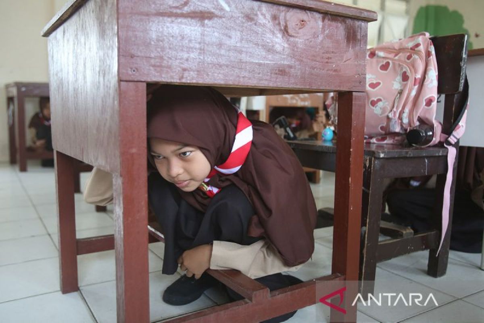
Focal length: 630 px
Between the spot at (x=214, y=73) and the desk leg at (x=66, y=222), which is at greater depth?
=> The desk leg at (x=66, y=222).
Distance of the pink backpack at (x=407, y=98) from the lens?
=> Around 7.0 feet.
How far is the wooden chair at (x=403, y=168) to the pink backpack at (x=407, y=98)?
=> Around 0.9 feet.
